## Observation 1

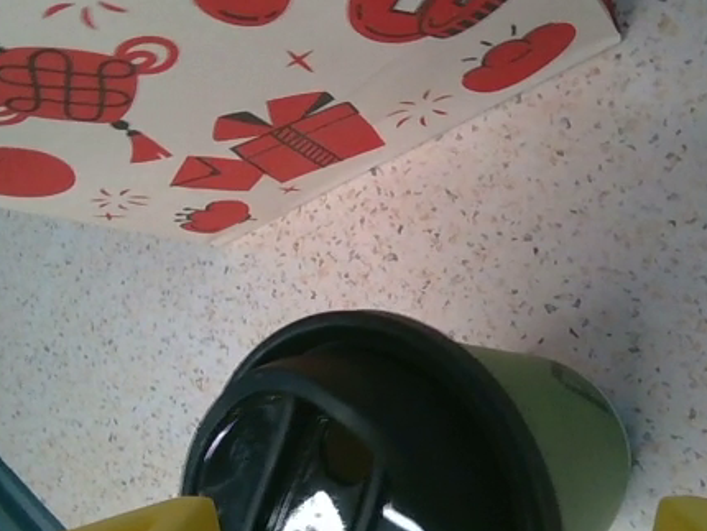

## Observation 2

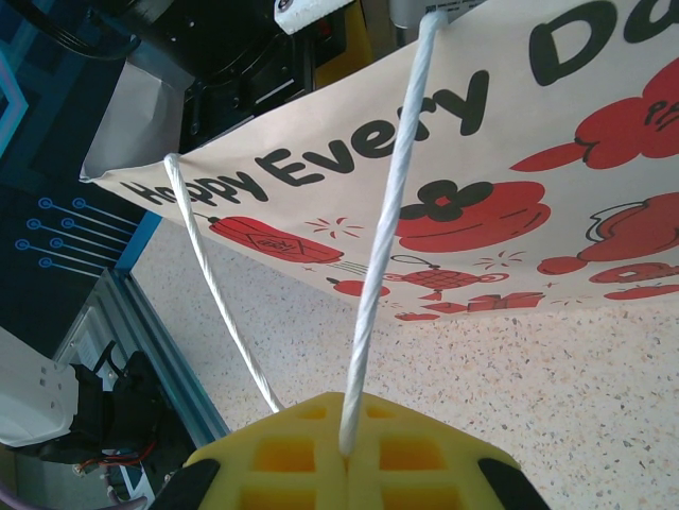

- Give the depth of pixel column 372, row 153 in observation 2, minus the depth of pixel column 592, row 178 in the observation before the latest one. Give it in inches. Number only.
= -3.9
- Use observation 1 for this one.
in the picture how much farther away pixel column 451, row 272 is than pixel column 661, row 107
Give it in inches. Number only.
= 1.7
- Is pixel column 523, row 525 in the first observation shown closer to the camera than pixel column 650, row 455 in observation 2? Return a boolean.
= True
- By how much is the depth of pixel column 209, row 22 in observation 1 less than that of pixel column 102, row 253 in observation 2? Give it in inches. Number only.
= 20.7
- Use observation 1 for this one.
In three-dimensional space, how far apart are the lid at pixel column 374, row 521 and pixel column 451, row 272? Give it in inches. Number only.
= 5.7
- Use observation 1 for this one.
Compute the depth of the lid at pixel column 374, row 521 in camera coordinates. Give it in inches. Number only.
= 4.3
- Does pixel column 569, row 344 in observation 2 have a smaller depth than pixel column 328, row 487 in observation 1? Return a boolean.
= False
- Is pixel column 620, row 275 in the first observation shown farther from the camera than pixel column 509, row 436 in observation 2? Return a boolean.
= False
